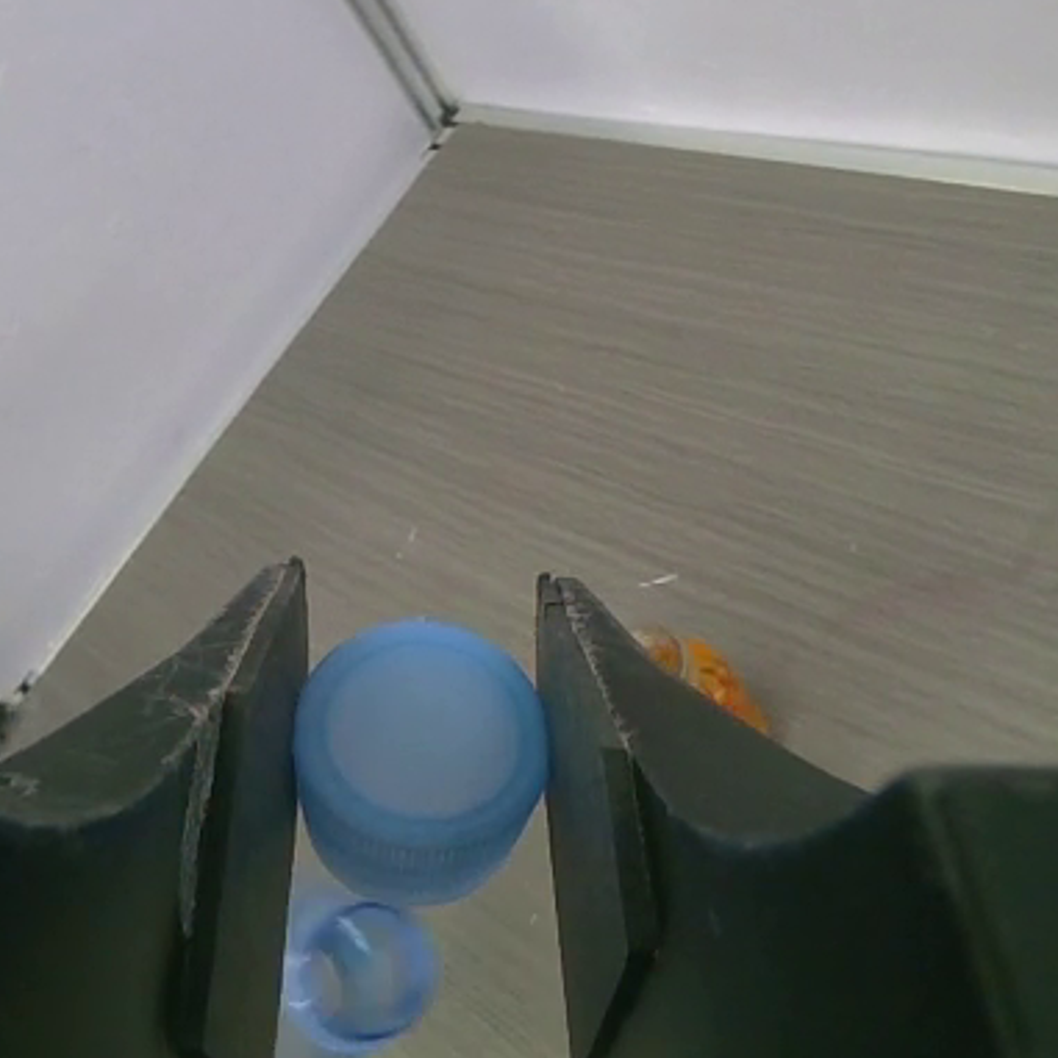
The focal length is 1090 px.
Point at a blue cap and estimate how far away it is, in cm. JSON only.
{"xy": [423, 745], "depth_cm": 12.8}
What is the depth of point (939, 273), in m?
0.675
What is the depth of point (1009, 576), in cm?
55.5
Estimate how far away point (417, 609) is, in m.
0.722
